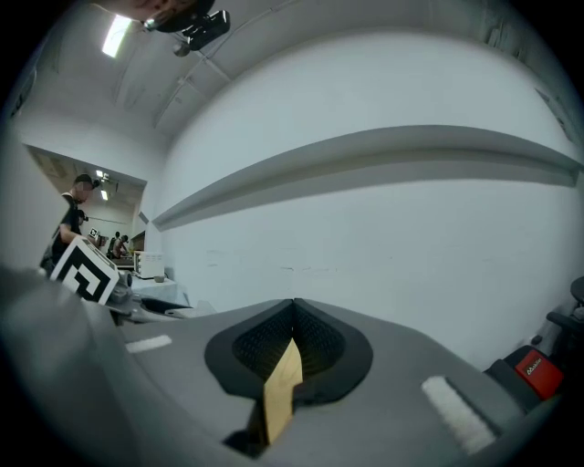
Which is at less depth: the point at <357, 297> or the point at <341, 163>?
The point at <357, 297>

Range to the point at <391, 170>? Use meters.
0.494 meters

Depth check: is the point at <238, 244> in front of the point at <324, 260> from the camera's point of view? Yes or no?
No

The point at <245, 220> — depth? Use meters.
0.808 meters

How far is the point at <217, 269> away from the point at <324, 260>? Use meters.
0.741 meters

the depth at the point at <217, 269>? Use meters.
0.875 meters

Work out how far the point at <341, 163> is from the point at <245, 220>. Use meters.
0.614 meters

